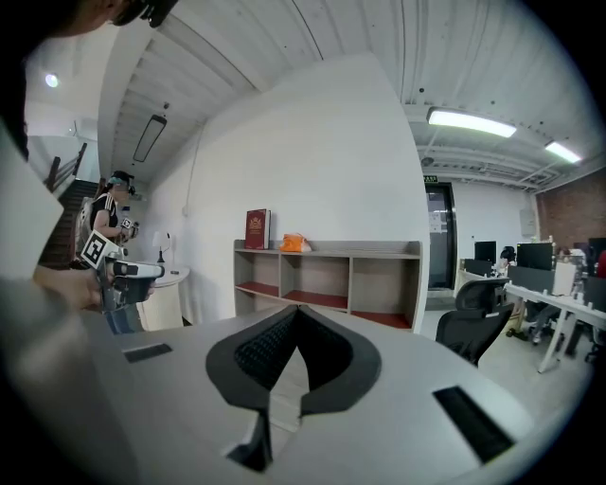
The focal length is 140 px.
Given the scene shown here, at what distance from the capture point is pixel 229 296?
95.5cm

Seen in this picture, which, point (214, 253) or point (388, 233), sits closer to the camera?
point (388, 233)

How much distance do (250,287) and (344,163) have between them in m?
0.836

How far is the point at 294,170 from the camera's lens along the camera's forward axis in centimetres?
77.8

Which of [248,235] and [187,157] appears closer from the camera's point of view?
[248,235]

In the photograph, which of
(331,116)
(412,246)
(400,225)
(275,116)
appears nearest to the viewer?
(412,246)

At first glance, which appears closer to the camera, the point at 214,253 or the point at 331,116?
the point at 331,116

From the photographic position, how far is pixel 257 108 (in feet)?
3.183

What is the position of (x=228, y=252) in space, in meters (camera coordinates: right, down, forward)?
(-0.522, 0.104, 0.967)

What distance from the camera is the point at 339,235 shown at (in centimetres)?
66.3

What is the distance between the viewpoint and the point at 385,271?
1.869ft

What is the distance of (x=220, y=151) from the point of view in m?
1.118

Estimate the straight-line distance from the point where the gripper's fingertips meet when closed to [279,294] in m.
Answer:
0.576

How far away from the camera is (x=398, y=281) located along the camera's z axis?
0.546 m

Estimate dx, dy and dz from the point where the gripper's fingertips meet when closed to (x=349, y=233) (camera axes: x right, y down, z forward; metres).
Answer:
(0.235, -0.074, 0.537)

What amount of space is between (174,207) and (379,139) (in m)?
2.238

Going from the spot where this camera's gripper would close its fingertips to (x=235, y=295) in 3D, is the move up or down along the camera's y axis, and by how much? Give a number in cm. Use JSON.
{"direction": "down", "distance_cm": 27.8}

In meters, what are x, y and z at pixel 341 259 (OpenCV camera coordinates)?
(0.191, 0.099, 0.655)

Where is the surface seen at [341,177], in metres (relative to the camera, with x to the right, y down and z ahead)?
(0.202, -0.302, 0.669)

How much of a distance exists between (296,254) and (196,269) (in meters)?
1.145

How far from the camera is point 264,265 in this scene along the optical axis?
0.835 metres

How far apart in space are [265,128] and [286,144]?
0.296m

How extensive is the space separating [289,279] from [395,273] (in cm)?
49.9

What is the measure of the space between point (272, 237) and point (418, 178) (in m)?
0.815

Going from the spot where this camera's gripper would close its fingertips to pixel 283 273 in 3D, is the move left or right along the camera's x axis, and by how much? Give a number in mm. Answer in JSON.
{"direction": "left", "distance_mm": 74}

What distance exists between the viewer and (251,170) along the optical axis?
920 millimetres

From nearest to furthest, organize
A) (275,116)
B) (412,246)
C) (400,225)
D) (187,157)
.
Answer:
1. (412,246)
2. (400,225)
3. (275,116)
4. (187,157)
